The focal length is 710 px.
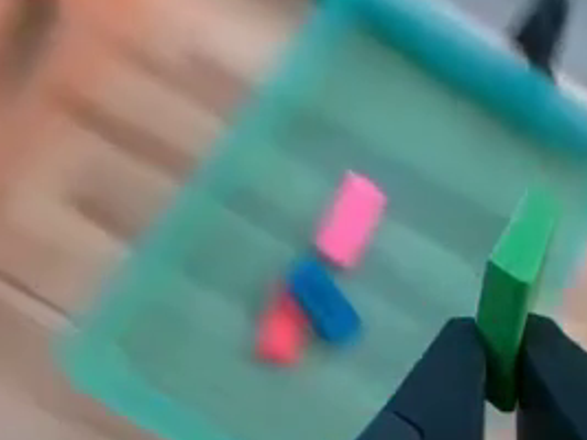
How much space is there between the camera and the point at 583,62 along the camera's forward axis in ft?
4.548

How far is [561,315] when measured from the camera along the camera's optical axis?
409 mm

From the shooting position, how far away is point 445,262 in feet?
1.356

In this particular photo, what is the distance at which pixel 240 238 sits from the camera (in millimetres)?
414

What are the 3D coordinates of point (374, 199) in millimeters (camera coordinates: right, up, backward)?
(48, 12, -414)

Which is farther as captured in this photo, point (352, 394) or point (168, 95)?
point (168, 95)

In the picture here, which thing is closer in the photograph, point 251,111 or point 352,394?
point 352,394

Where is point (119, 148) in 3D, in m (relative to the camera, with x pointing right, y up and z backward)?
(-0.093, 0.039, -0.423)

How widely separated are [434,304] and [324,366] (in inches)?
2.83

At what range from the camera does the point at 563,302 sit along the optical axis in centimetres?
41.0

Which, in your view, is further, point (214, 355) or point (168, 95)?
point (168, 95)

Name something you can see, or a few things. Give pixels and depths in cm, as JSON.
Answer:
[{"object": "red-orange eraser", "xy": [278, 337], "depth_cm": 39.5}, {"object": "pink eraser", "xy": [350, 216], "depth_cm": 41.0}, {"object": "blue eraser", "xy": [317, 298], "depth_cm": 39.3}, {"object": "green eraser", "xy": [519, 267], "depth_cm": 9.1}]

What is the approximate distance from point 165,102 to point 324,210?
0.109 metres

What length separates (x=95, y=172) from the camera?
0.420 metres

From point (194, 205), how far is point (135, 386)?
0.101 meters

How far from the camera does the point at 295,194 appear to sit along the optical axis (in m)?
0.420

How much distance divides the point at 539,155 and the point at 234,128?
0.610 ft

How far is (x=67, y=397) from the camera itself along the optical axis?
0.394 m
